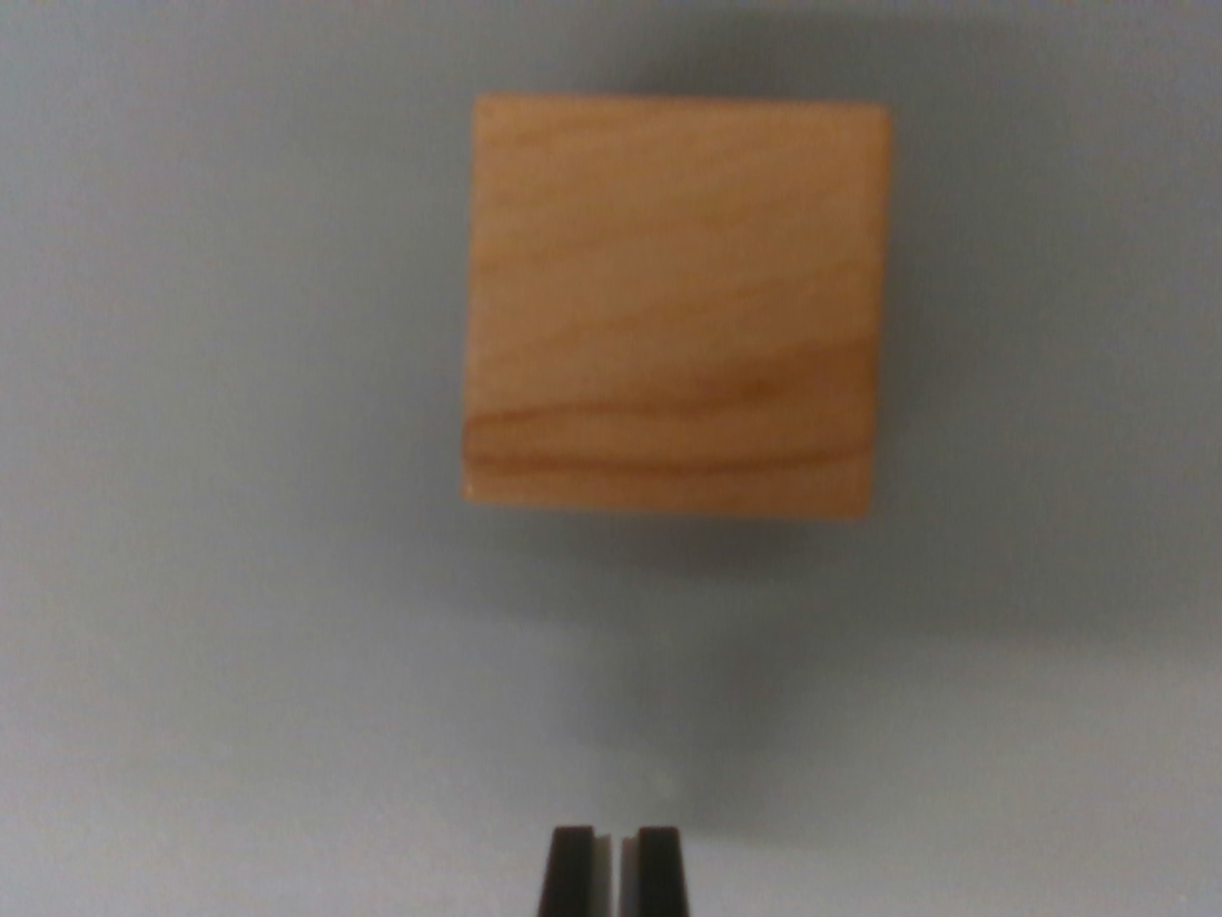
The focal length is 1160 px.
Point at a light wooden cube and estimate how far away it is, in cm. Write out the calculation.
Location: (680, 253)
Opposite edges: (669, 510), (683, 100)
Span in pixels = sqrt((683 - 669)**2 + (510 - 100)**2) = 410 px
True span ~ 4.3 cm
Depth = focal length * true span / span in pixels = 1160 * 4.3 / 410 = 12.2 cm
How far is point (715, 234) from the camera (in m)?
0.121
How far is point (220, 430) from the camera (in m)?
0.168
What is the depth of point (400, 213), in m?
0.165
